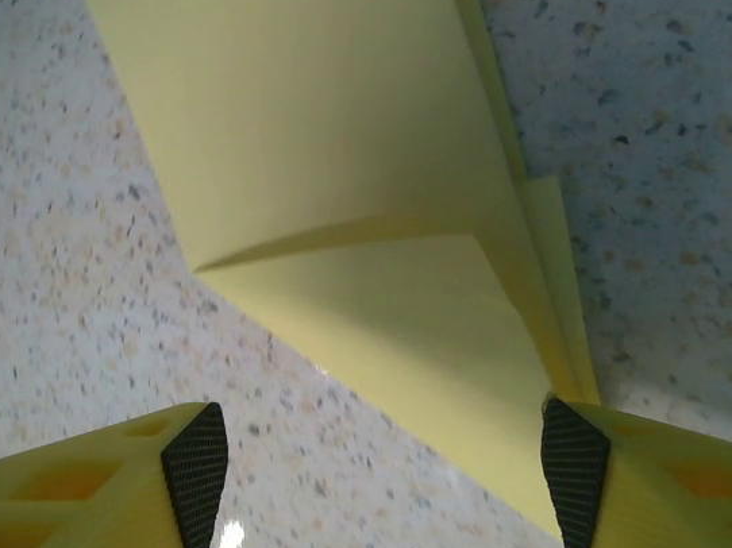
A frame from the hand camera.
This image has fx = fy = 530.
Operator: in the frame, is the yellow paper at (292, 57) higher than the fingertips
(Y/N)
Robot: Y
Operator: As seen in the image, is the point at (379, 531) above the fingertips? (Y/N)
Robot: N
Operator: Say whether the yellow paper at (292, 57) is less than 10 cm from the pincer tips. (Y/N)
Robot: Y
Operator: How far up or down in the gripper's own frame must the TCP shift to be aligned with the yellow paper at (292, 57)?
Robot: 5.6 cm up
